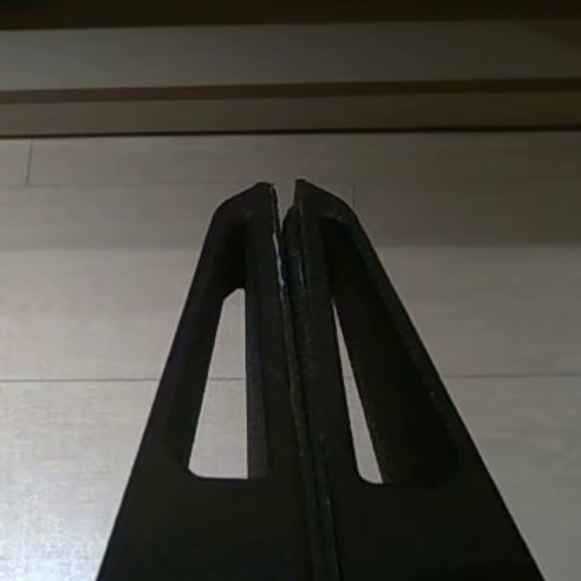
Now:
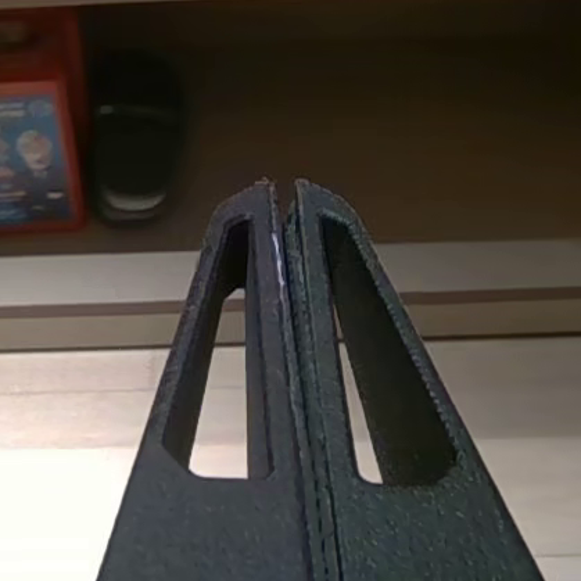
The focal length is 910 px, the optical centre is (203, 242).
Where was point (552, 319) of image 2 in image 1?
[475, 113]
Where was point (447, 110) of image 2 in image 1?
out of view
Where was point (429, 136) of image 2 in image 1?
out of view
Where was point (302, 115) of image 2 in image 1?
out of view
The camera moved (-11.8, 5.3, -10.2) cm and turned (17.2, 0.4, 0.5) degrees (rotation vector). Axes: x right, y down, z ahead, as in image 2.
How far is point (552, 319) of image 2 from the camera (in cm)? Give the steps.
Match in image 1: (475, 113)
Lens distortion: small
Without the rotation = (475, 113) rotated by (-17.2, -0.4, -0.5) degrees = (469, 386)
Disparity in x = 469 - 552 = -83 px
Pixels from centre = 469 - 203 = 266 px
Depth = (focal length * move right - pixels from centre * move ahead) / disparity = (910 * (-11.8) - 266 * (-10.2)) / (-83) = (-10738 - (-2713.2)) / (-83) = -8024.8 / (-83) = 96.7 cm
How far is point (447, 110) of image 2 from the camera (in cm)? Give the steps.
Match in image 1: out of view, so can't triangulate
Depth ~ 113.3 cm
